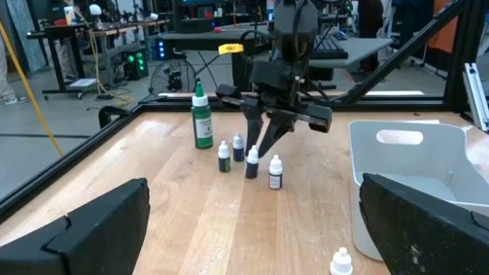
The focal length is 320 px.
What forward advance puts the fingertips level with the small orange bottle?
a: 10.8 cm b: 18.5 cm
a
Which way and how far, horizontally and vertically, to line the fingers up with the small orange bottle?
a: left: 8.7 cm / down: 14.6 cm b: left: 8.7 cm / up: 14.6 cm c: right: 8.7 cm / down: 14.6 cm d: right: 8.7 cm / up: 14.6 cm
c
